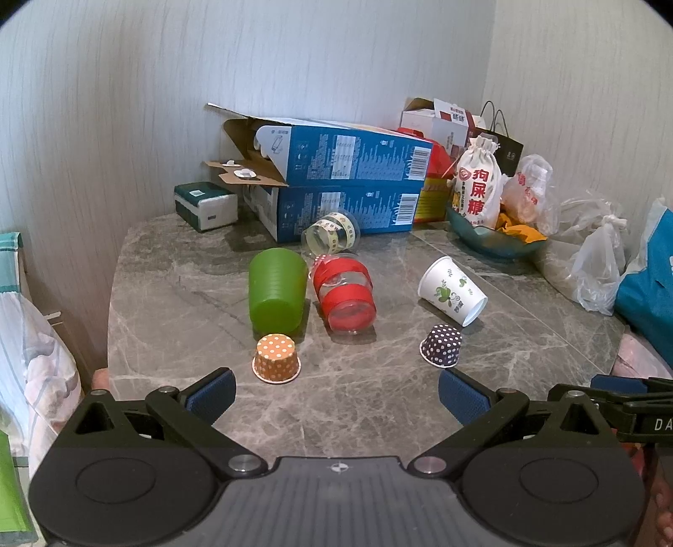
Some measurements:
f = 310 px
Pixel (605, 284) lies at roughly 461 mm from the camera.
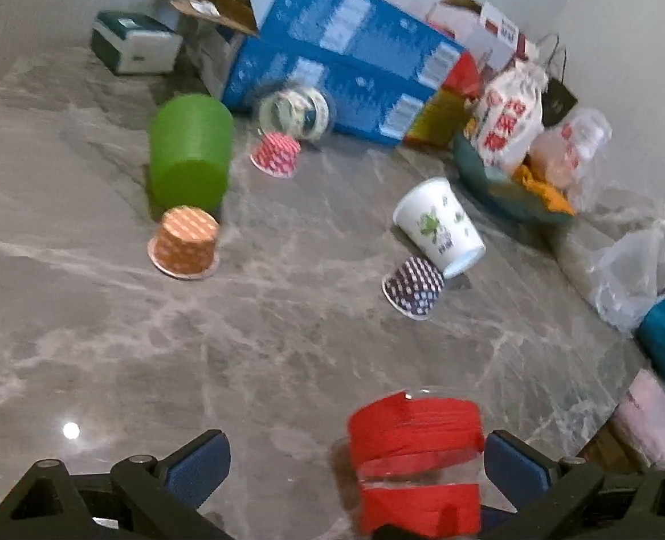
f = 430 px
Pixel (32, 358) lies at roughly 176 mm from the camera.
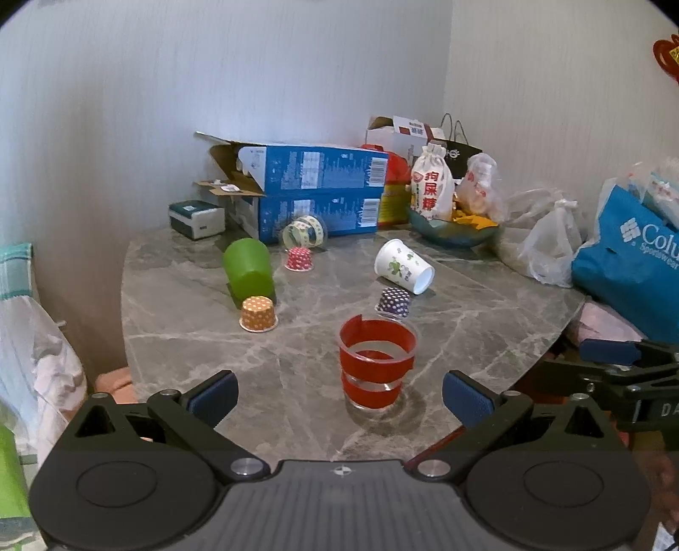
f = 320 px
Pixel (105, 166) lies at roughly 538 mm from the camera.
